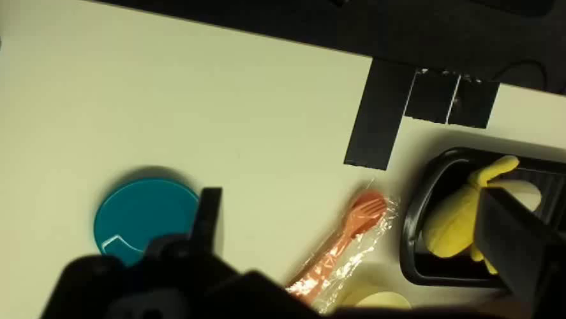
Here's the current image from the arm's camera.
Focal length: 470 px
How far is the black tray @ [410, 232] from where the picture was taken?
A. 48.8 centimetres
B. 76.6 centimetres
A. 48.8 centimetres
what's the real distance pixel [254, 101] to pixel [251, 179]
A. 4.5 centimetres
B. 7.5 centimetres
B. 7.5 centimetres
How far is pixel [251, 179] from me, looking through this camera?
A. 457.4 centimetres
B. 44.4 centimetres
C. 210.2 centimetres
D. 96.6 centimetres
B. 44.4 centimetres
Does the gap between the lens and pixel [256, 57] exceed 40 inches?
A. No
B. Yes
A. No
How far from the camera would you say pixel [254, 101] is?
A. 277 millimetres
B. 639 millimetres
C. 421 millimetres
C. 421 millimetres
